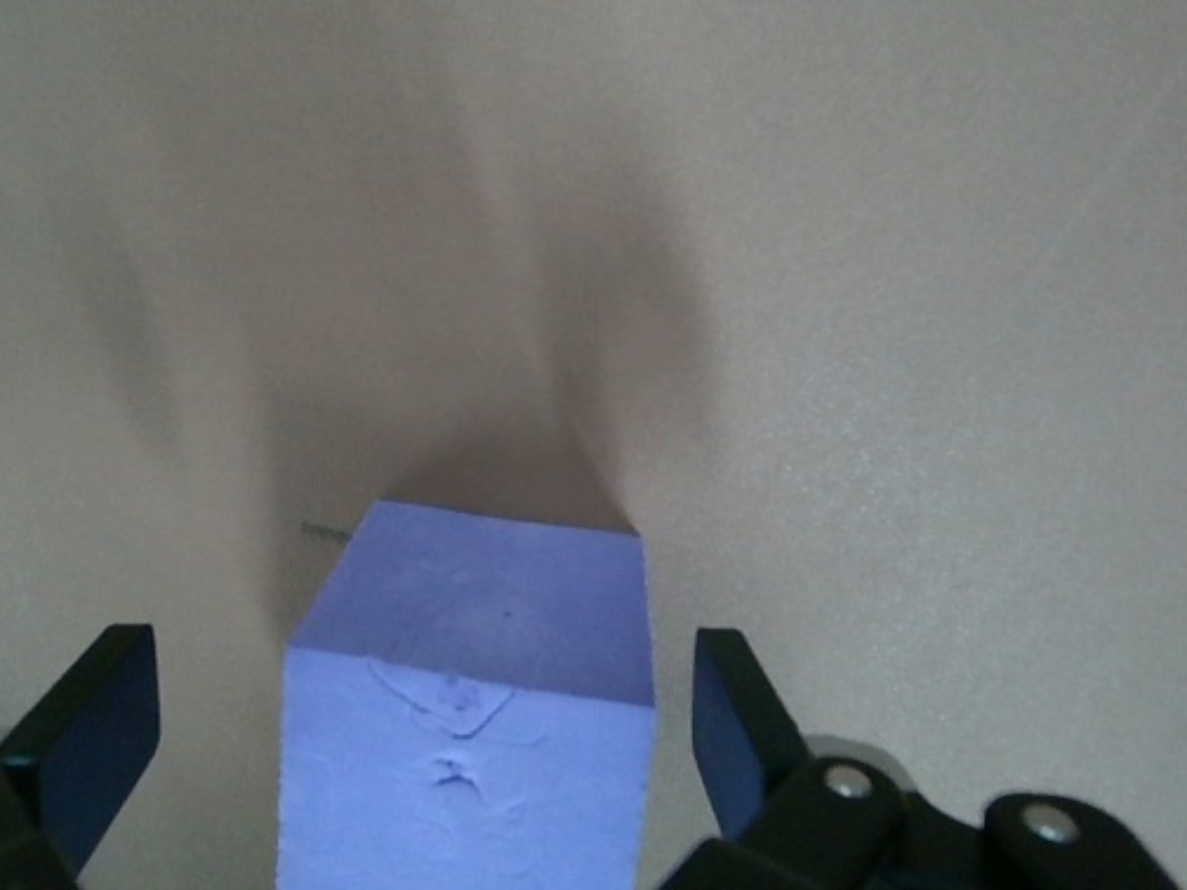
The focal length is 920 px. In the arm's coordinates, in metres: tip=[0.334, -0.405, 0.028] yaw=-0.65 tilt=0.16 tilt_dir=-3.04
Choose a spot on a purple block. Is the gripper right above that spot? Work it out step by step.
Purple block: at (467, 691)
Where the gripper would land: (425, 679)
Error right in the picture ≈ 0.010 m
Error up in the picture ≈ 0.010 m
Picture right, in the arm's axes = (cos(yaw), sin(yaw)) = (cos(-0.65), sin(-0.65)) = (0.796, -0.605)
Picture up, in the arm's axes = (-sin(yaw), cos(yaw)) = (0.605, 0.796)
Move = error right × picture right + error up × picture up = 0.010 × (0.796, -0.605) + 0.010 × (0.605, 0.796) = (0.014, 0.002) m
New position = tip + move = (0.334, -0.405) + (0.014, 0.002) = (0.348, -0.403) m
Length of the move = √(0.014² + 0.002²) = 0.014 m
Lined up (within 0.02 m)? 0.014 < 0.02, so yes
